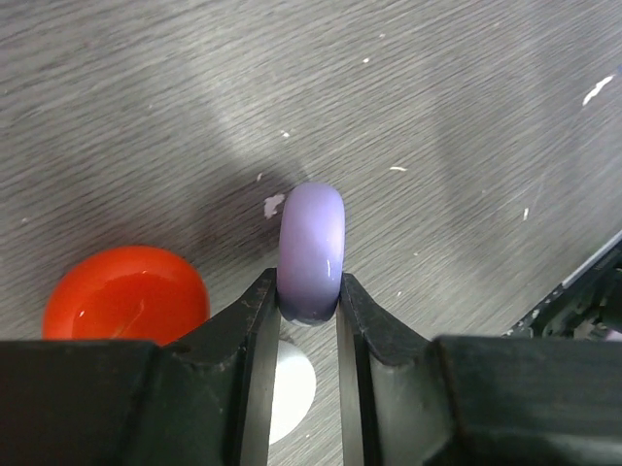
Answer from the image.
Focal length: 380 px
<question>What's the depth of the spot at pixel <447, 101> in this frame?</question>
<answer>17.8 centimeters</answer>
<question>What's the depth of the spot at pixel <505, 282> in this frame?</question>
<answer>26.5 centimeters</answer>
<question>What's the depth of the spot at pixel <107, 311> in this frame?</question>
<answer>10.9 centimeters</answer>
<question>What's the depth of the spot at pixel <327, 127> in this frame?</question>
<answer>15.0 centimeters</answer>
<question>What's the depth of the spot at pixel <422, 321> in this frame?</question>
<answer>22.8 centimeters</answer>
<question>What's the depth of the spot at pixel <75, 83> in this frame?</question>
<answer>10.4 centimeters</answer>
